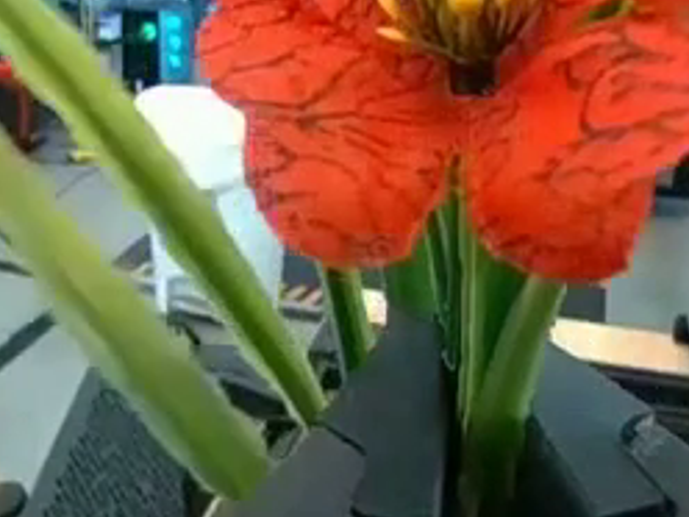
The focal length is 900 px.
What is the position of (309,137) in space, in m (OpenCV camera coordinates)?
(-0.003, -0.011, 0.079)

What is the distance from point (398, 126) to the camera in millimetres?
78

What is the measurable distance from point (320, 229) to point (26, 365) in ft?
7.881

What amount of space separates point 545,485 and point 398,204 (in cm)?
2.6

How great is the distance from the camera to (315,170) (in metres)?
0.079

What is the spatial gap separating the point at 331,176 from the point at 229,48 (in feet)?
0.048

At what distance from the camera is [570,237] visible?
0.072 metres

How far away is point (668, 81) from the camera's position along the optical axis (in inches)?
2.74

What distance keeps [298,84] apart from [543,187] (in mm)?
23

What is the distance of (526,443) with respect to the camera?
0.078 m

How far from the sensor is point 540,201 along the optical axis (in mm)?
72

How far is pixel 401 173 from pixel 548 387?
24 millimetres

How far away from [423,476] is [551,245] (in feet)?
0.070

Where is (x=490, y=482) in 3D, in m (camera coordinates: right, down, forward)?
(0.013, 0.020, 0.083)

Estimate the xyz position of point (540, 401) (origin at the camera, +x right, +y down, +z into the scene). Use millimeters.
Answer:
(17, 13, 80)

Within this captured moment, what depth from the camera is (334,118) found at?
78 mm

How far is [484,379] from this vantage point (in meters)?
0.081

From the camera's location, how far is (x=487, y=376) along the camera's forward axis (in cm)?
8.1
